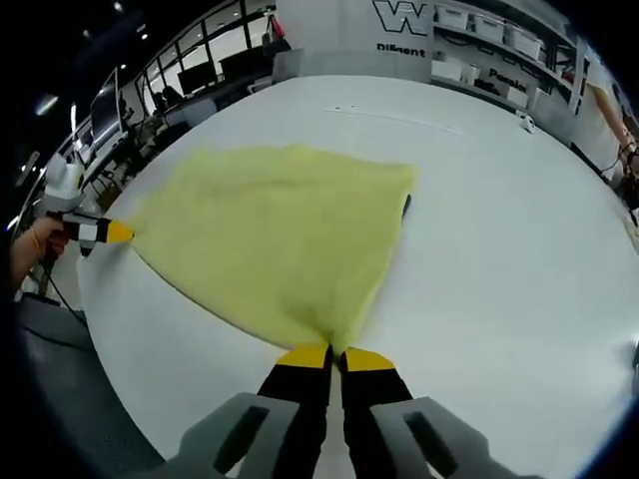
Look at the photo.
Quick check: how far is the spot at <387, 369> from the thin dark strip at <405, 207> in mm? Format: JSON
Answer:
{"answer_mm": 144}
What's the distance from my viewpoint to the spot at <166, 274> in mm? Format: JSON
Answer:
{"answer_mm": 157}
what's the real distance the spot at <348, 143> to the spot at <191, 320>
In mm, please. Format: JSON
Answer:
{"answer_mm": 283}
